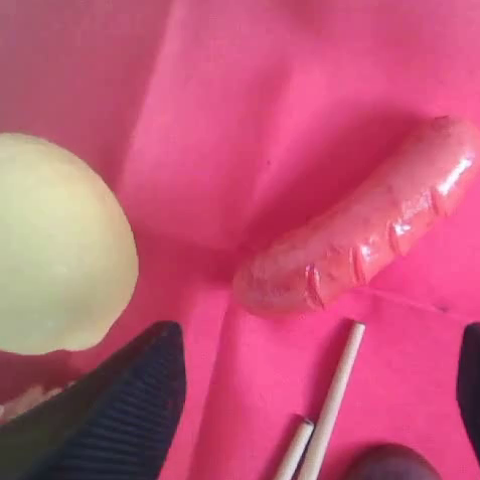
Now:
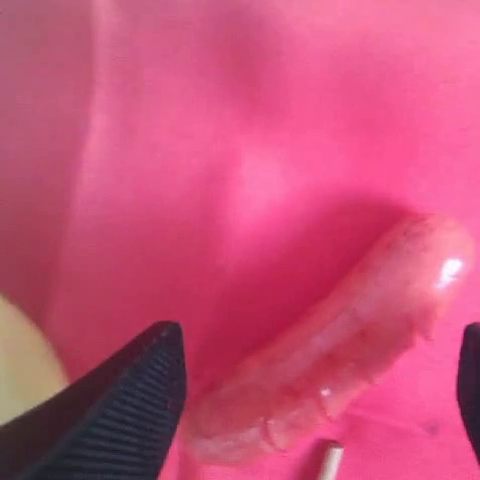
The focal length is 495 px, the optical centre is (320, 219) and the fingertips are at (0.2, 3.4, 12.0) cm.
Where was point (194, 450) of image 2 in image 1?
[246, 300]
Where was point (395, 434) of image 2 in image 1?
[412, 313]
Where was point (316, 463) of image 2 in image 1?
[342, 339]
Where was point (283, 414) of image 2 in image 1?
[326, 268]
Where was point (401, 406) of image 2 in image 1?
[418, 288]
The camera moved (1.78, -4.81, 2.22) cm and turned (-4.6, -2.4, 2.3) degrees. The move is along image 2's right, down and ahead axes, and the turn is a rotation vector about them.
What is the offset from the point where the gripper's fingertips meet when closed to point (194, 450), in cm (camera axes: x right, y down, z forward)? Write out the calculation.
Match in image 1: (246, 300)
Lens distortion: small
With the camera's turn undone = (246, 300) rotated by (4.6, 2.4, -2.3) degrees = (270, 262)
Shift in y = 262 - 450 = -188 px
Pixels from centre = 262 - 219 = 43 px
Depth = (focal length * move down - pixels from centre * move ahead) / shift = (495 * (-4.81) - 43 * 2.22) / (-188) = (-2380.95 - 95.46) / (-188) = -2476.41 / (-188) = 13.2 cm
Right of the camera = (x - centre x) * depth / focal length = (194 - 320) * 13.2 / 495 = -3.4 cm
Down from the camera = (y - centre y) * depth / focal length = (450 - 219) * 13.2 / 495 = 6.2 cm
Offset = (right, down, depth) - fingertips = (-3.4, 6.2, 13.2) - (0.2, 3.4, 12.0) = (-3.6, 2.8, 1.2) cm
Would closing now pinch that exact spot? no
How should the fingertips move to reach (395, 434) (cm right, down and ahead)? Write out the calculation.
Match in image 1: (412, 313)
Lens distortion: small
With the camera's turn undone = (412, 313) rotated by (4.6, 2.4, -2.3) degrees = (435, 269)
Shift in y = 269 - 434 = -165 px
Pixels from centre = 269 - 219 = 50 px
Depth = (focal length * move down - pixels from centre * move ahead) / shift = (495 * (-4.81) - 50 * 2.22) / (-165) = (-2380.95 - 111) / (-165) = -2491.95 / (-165) = 15.1 cm
Right of the camera = (x - centre x) * depth / focal length = (395 - 320) * 15.1 / 495 = 2.3 cm
Down from the camera = (y - centre y) * depth / focal length = (434 - 219) * 15.1 / 495 = 6.6 cm
Offset = (right, down, depth) - fingertips = (2.3, 6.6, 15.1) - (0.2, 3.4, 12.0) = (2.1, 3.2, 3.1) cm
Would closing now pinch that exact spot? no
